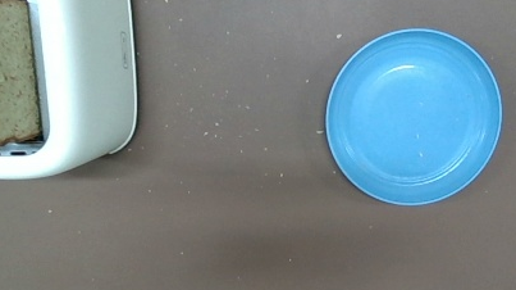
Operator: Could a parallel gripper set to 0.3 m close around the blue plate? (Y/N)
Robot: Y
